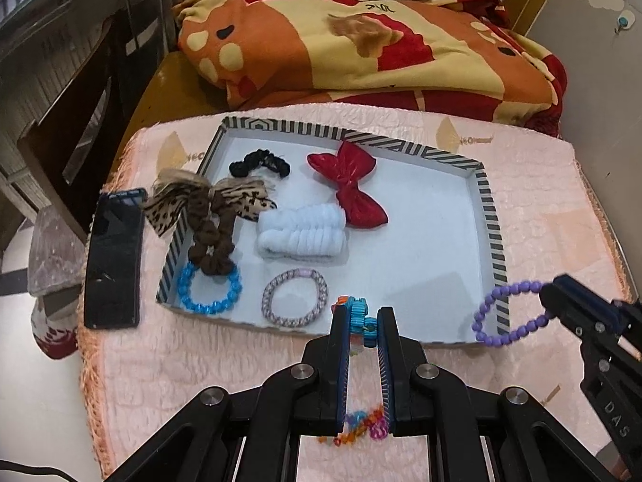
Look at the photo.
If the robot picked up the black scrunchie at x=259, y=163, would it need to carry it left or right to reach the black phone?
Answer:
left
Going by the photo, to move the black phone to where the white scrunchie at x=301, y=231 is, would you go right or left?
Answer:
right
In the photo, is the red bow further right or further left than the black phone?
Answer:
right
